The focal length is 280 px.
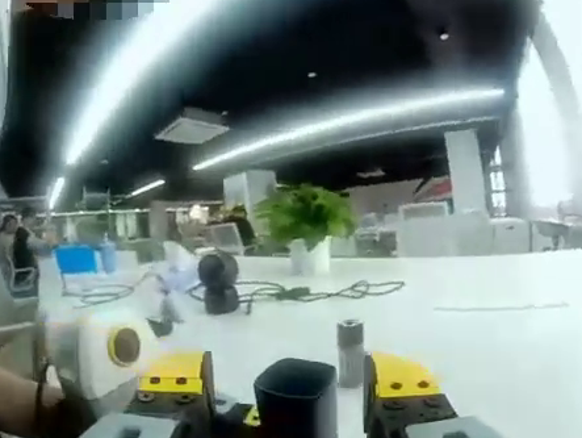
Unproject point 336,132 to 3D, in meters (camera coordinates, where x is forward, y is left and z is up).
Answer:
(4.202, -0.719, 1.371)

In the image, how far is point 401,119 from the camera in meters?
3.844

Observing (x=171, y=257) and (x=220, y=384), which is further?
(x=171, y=257)

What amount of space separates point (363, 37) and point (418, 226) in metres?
1.950

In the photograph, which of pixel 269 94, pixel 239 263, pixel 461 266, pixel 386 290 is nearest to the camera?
pixel 386 290

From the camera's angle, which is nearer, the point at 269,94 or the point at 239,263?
the point at 239,263

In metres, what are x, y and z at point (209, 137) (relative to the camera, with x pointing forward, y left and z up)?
(4.064, 1.267, 1.264)

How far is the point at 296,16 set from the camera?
1.921 m

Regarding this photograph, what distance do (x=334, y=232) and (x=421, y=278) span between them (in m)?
0.318

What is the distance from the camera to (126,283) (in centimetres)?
88.5

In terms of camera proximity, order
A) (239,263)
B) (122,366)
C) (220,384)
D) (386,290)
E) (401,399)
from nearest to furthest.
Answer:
(401,399), (122,366), (220,384), (386,290), (239,263)

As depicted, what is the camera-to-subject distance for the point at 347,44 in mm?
2317

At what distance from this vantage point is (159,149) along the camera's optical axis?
4.305m

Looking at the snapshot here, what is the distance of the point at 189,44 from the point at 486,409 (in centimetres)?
287.0

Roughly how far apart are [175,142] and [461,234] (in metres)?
4.273

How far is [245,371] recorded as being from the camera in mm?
324

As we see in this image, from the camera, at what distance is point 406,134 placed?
14.046ft

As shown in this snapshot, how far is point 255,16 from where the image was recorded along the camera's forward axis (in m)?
1.878

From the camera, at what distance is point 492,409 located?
0.162m

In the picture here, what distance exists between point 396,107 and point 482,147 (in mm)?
2173

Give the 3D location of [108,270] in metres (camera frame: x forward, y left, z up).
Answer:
(1.120, 0.886, -0.243)

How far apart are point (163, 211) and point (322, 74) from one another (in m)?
3.851

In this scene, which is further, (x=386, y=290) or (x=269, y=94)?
(x=269, y=94)
